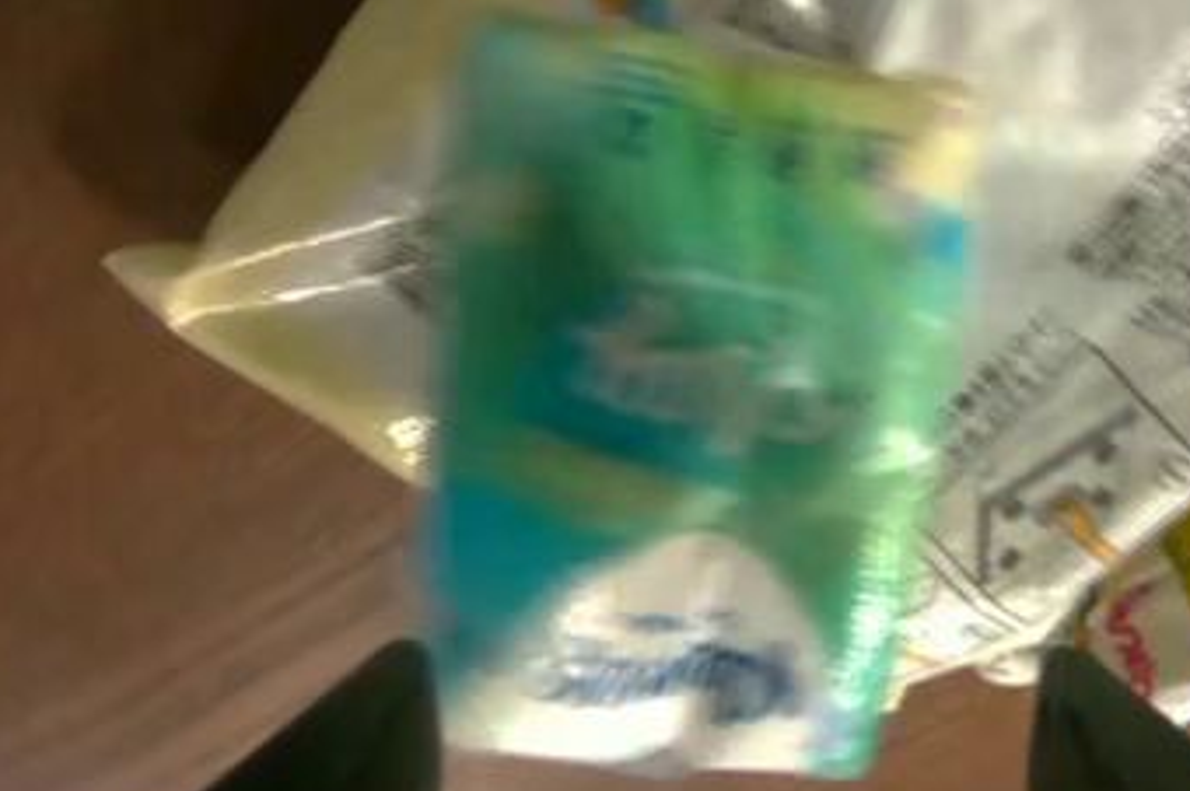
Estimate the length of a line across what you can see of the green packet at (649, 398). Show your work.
True size ≈ 4.8 cm
Endpoints: (438, 375), (936, 430)
Size in the image = √((936 − 438)² + (430 − 375)²) = 501 px
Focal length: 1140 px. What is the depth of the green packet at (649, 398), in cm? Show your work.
Distance = focal length × true size / size in the image = 1140 × 4.8 / 501 = 10.9 cm
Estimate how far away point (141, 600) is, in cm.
21.3
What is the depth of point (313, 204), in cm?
13.9
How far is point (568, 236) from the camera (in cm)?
10.2
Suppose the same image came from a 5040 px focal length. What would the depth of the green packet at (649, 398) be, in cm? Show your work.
Distance = focal length × true size / size in the image = 5040 × 4.8 / 501 = 48.3 cm
